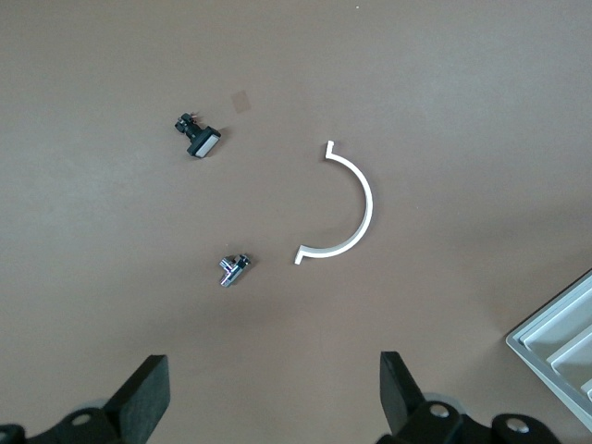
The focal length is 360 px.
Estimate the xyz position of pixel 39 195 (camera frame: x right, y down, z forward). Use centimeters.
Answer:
(-42.7, -5.0, 58.5)

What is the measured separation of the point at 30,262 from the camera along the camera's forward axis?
1.983 feet

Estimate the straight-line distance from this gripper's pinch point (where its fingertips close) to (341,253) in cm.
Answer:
41.4

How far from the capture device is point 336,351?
0.60 metres

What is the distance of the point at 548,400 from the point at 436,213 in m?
0.37

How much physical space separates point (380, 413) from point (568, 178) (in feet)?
1.57

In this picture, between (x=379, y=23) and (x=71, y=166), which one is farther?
(x=71, y=166)

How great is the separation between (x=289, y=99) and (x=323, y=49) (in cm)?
8.6

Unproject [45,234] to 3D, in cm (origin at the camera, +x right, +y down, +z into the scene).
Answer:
(-42.4, 1.4, 59.5)

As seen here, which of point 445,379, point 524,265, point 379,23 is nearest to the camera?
point 379,23

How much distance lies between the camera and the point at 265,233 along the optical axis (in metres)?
0.57

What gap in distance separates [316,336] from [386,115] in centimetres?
36.8

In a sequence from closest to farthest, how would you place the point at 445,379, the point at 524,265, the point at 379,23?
the point at 379,23, the point at 524,265, the point at 445,379

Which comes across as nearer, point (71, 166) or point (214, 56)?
point (214, 56)

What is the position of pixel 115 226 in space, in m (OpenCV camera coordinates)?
(-0.302, 0.000, 0.586)

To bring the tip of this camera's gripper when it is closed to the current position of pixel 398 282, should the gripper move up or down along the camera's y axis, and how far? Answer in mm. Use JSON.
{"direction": "down", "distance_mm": 28}

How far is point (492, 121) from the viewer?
1.723ft

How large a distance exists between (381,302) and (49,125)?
23.71 inches

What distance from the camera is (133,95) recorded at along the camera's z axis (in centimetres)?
54.9

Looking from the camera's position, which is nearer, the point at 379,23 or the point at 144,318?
the point at 379,23

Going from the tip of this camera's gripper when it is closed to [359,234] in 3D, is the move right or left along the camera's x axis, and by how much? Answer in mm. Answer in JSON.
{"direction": "right", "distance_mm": 102}

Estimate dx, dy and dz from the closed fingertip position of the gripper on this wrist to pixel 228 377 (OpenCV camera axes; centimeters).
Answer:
(-11.1, 20.0, 45.4)

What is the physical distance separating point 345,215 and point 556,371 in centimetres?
35.6

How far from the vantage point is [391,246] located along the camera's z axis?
56.4 centimetres

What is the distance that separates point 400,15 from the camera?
0.51m

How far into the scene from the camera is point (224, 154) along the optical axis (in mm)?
556

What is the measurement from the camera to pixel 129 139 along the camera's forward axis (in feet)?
1.84
